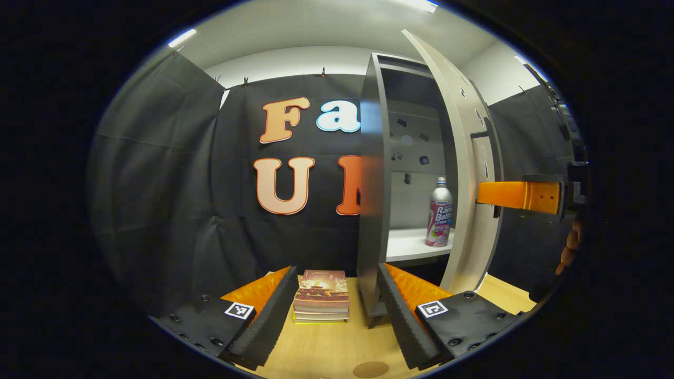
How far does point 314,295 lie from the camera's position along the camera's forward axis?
0.437 meters

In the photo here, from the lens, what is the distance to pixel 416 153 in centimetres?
61.9

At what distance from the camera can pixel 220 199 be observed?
751 millimetres

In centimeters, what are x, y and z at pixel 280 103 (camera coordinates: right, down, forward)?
(-30.3, -56.2, 78.9)

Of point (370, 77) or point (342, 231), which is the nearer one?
point (370, 77)

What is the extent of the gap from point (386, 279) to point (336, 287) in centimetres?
48.1

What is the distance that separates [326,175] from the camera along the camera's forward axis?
0.773 metres

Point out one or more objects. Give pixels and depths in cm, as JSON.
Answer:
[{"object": "books", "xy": [321, 296], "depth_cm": 43.8}, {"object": "bottle", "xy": [439, 214], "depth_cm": 36.7}]

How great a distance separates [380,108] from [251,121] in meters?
0.779

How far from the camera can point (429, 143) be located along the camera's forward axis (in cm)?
61.5

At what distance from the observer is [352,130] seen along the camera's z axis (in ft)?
2.580

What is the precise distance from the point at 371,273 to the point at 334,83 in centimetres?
105.6

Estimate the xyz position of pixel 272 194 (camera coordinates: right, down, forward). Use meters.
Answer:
(-0.306, 0.012, 0.783)

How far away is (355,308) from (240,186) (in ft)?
2.776

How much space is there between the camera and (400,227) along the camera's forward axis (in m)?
0.629

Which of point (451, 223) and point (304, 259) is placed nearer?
point (451, 223)

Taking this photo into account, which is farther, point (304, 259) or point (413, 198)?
point (304, 259)

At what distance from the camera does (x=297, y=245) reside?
773 mm
